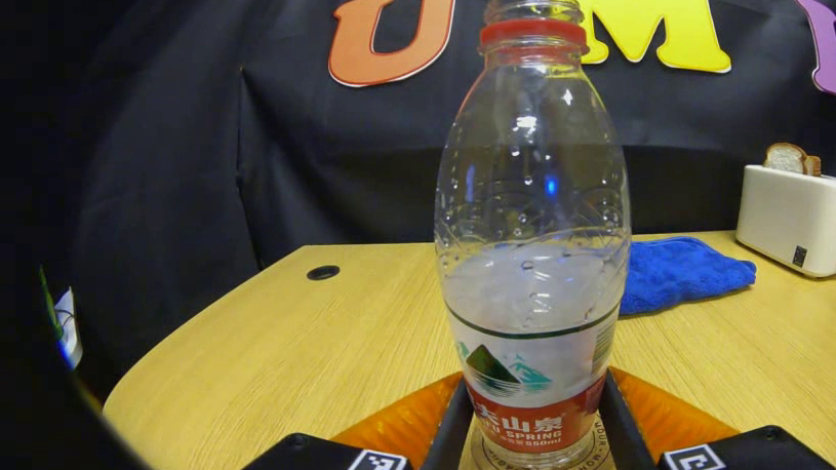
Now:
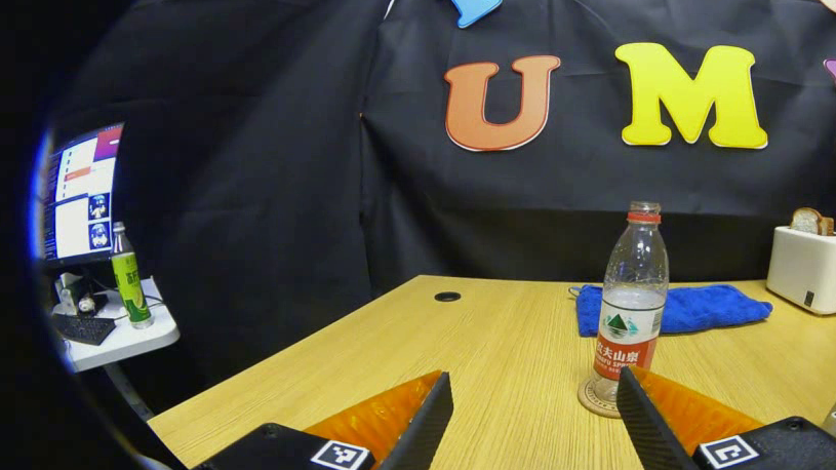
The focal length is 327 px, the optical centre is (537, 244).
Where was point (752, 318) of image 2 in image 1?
[735, 286]
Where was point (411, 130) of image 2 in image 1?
[292, 76]
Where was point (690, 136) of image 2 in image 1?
[633, 54]
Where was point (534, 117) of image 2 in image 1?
[433, 40]
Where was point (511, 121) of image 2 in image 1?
[404, 48]
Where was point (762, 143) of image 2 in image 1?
[724, 66]
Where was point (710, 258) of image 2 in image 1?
[660, 201]
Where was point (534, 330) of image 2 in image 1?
[423, 312]
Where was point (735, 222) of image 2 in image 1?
[692, 157]
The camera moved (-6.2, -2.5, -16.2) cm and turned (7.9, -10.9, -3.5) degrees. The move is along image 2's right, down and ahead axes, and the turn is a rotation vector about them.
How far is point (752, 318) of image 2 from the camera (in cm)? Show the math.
Match in image 1: (735, 286)
Lens distortion: too large to triangulate
Estimated depth ≈ 41.6 cm
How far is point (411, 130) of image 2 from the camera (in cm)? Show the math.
Match in image 1: (292, 76)
Lens distortion: too large to triangulate
Estimated depth ≈ 74.9 cm
